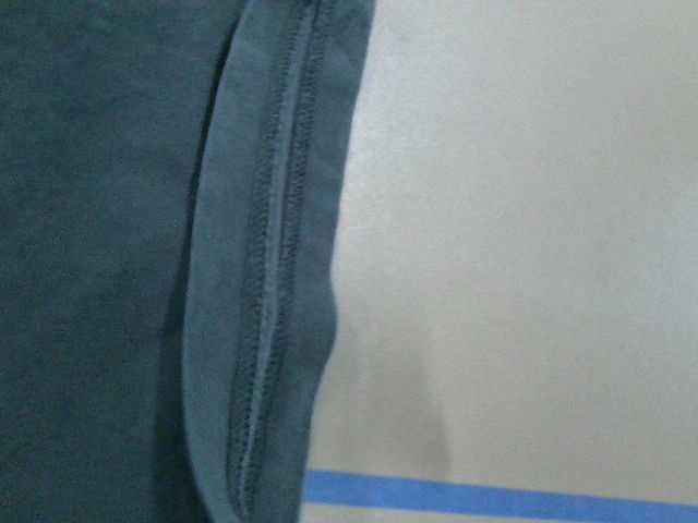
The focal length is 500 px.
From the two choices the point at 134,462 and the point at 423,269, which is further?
the point at 423,269

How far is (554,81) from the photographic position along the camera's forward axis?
24.9cm

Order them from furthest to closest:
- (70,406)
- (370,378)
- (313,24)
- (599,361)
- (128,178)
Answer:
(599,361) → (313,24) → (370,378) → (128,178) → (70,406)

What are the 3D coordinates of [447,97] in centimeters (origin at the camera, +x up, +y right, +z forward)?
(7.0, 4.2, 21.9)

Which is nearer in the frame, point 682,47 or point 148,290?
point 148,290

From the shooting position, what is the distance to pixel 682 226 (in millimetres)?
263

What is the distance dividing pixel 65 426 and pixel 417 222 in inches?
5.27

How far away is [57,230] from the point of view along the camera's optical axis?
0.468ft

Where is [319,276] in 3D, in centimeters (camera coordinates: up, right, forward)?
(-0.6, -1.1, 17.3)

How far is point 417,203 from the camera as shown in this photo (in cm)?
20.0

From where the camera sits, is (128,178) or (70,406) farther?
(128,178)

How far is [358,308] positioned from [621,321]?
131mm

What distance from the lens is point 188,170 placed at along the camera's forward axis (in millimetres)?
163

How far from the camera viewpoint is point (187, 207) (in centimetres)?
16.0

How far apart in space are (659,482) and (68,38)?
0.930ft

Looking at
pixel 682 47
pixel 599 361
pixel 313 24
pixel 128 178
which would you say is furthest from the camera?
pixel 682 47

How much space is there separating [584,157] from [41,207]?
22.8 cm

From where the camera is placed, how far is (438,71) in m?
0.220

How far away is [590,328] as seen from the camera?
0.726ft

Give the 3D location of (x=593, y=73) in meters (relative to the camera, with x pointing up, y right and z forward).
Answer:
(0.097, 0.127, 0.262)

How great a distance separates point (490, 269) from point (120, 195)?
140 millimetres

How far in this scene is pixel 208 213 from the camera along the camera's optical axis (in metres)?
0.162

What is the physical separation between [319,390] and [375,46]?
0.461 feet
